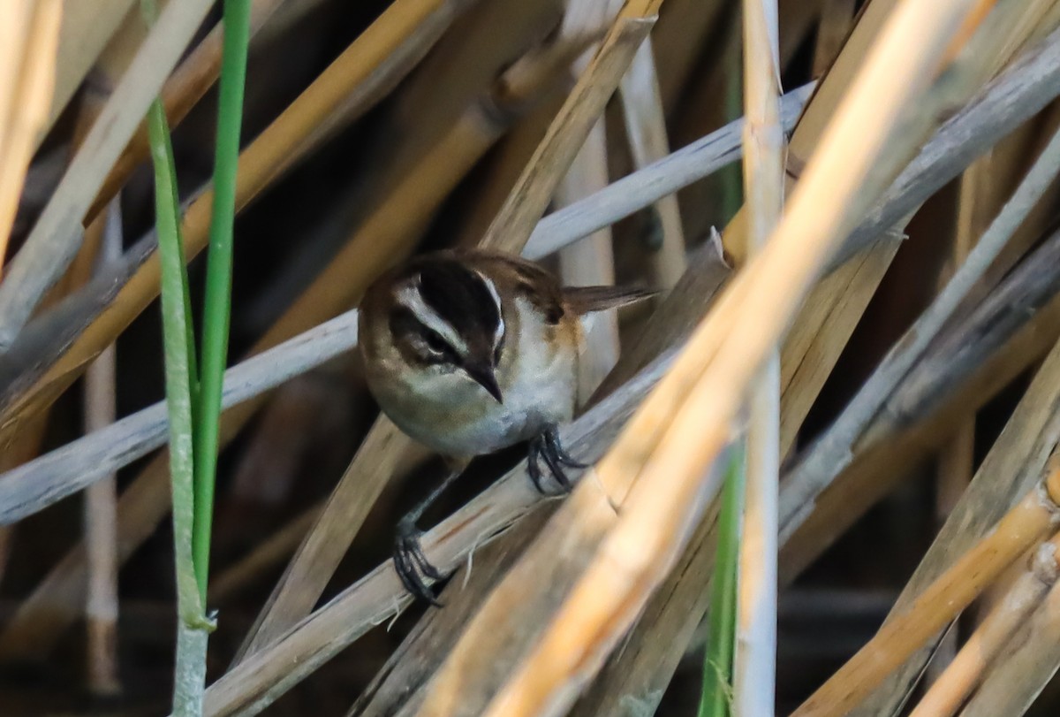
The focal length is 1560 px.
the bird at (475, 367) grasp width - 5.1 cm.
